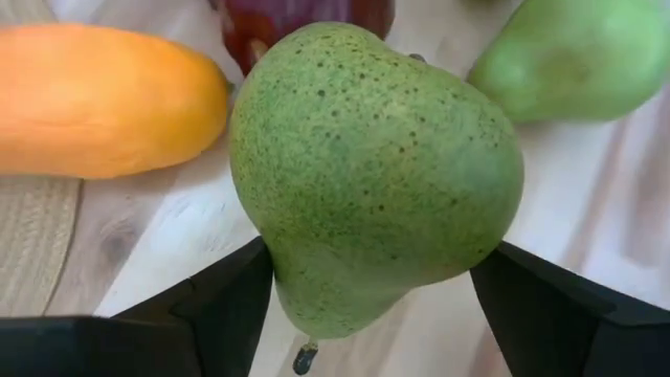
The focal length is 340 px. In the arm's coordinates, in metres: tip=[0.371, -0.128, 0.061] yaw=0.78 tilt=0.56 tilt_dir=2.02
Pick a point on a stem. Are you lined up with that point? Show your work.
Stem: at (304, 357)
Spot straight below the gripper: (369, 251)
Error right in the picture ≈ -0.014 m
Error up in the picture ≈ -0.050 m
Picture right, in the arm's axes = (cos(yaw), sin(yaw)) = (cos(0.78), sin(0.78)) = (0.711, 0.703)
Picture up, in the arm's axes = (-sin(yaw), cos(yaw)) = (-0.703, 0.711)
Move = error right × picture right + error up × picture up = -0.014 × (0.711, 0.703) + (-0.050) × (-0.703, 0.711) = (0.025, -0.045) m
New position = tip + move = (0.371, -0.128) + (0.025, -0.045) = (0.396, -0.173) m
Length of the move = √(0.025² + (-0.045)²) = 0.051 m
Lined up (within 0.02 m)? 0.051 ≥ 0.02, so no
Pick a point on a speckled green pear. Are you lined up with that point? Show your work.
Speckled green pear: at (376, 167)
Spot straight below the gripper: (369, 251)
Error right in the picture ≈ -0.012 m, after correcting for the viewing angle (in raw pixels, the point is right of the landing spot)
Error up in the picture ≈ 0.016 m
Picture right, in the arm's axes = (cos(yaw), sin(yaw)) = (cos(0.78), sin(0.78)) = (0.711, 0.703)
Picture up, in the arm's axes = (-sin(yaw), cos(yaw)) = (-0.703, 0.711)
Move = error right × picture right + error up × picture up = -0.012 × (0.711, 0.703) + 0.016 × (-0.703, 0.711) = (-0.020, 0.003) m
New position = tip + move = (0.371, -0.128) + (-0.020, 0.003) = (0.351, -0.125) m
Length of the move = √((-0.020)² + 0.003²) = 0.02022 m
Lined up (within 0.02 m)? 0.02022 ≥ 0.02, so no
